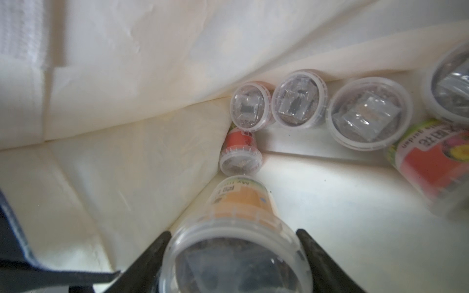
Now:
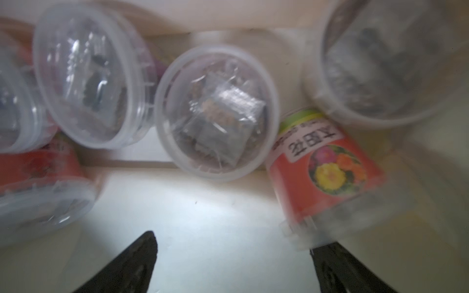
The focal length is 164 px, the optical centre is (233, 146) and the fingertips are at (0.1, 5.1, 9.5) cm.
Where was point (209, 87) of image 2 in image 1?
[363, 98]
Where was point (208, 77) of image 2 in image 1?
[364, 93]
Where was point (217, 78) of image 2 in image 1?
[370, 94]
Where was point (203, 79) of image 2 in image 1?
[360, 94]
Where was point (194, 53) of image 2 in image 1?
[358, 81]
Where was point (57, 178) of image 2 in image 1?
[255, 149]
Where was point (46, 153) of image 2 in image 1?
[251, 138]
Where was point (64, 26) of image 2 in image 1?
[286, 82]
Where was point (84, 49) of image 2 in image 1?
[294, 89]
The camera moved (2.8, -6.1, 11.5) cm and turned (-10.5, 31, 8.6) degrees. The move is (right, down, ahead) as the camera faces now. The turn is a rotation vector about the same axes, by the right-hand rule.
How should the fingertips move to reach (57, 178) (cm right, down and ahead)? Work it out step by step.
In image 1: (255, 149)
Lens distortion: small
Without the rotation = (255, 149) rotated by (10.5, -31, -8.6) degrees = (160, 121)
Disparity in x = 160 - 57 = 103 px
Pixels from centre = 160 - 233 = -73 px
Depth = (focal length × move right - pixels from centre × move ahead) / disparity = (164 × 2.8 - (-73) × 11.5) / 103 = (459.2 - (-839.5)) / 103 = 1298.7 / 103 = 12.6 cm
Right of the camera ≈ -13.5 cm
Down from the camera ≈ 2.3 cm
From the fingertips = (right, down, depth) - fingertips = (-13.5, 2.3, 12.6) - (0.1, 5.1, 9.5) = (-13.6, -2.8, 3.1) cm
Between the fingers? no
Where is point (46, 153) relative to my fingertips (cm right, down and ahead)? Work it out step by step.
In image 1: (251, 138)
Lens distortion: small
Without the rotation = (251, 138) rotated by (10.5, -31, -8.6) degrees = (152, 109)
Disparity in x = 152 - 46 = 106 px
Pixels from centre = 152 - 233 = -81 px
Depth = (focal length × move right - pixels from centre × move ahead) / disparity = (164 × 2.8 - (-81) × 11.5) / 106 = (459.2 - (-931.5)) / 106 = 1390.7 / 106 = 13.1 cm
Right of the camera = (x - centre x) × depth / focal length = (46 - 233) × 13.1 / 164 = -14.9 cm
Down from the camera = (y - centre y) × depth / focal length = (153 - 146) × 13.1 / 164 = 0.6 cm
From the fingertips = (right, down, depth) - fingertips = (-14.9, 0.6, 13.1) - (0.1, 5.1, 9.5) = (-15.0, -4.5, 3.6) cm
Between the fingers? no
